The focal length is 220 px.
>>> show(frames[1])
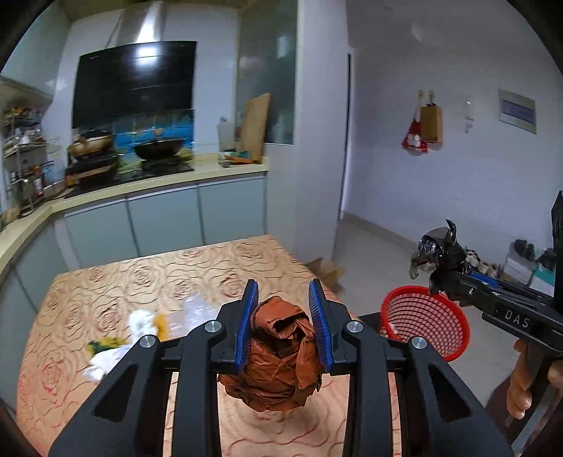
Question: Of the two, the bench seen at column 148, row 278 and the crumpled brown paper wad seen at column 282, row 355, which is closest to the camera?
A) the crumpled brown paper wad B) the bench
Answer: A

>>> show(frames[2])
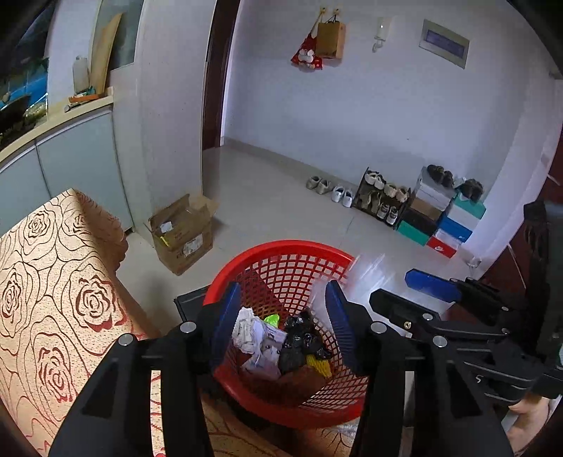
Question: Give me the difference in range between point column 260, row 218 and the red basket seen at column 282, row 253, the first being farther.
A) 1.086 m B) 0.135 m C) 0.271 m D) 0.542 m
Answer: A

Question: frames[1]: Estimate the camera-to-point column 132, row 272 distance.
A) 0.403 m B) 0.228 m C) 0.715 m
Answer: A

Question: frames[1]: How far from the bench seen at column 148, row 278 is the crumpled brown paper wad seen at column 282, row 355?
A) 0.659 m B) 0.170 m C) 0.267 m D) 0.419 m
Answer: D

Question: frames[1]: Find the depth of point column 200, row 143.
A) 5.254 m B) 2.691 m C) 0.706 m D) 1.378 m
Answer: D

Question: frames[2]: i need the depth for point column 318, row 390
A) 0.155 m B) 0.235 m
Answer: B

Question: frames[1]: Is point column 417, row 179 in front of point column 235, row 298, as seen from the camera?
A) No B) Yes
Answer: A

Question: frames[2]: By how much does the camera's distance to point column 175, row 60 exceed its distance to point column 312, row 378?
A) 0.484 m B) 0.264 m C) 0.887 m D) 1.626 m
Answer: B

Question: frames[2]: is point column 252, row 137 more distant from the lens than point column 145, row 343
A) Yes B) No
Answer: A

